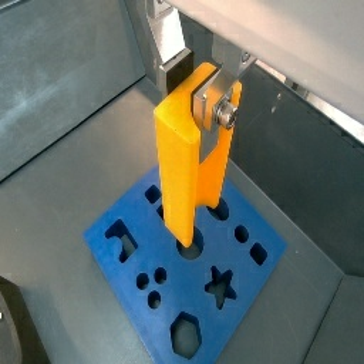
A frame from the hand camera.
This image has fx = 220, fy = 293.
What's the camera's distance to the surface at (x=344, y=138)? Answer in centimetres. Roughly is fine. 30 centimetres
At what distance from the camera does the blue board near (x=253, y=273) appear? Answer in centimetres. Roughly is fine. 32 centimetres
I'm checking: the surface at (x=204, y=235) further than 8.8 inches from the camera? Yep
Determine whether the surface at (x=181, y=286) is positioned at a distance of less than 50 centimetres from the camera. Yep
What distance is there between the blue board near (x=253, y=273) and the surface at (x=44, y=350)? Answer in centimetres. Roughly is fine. 32 centimetres
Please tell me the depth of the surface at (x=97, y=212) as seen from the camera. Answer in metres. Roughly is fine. 0.42 metres
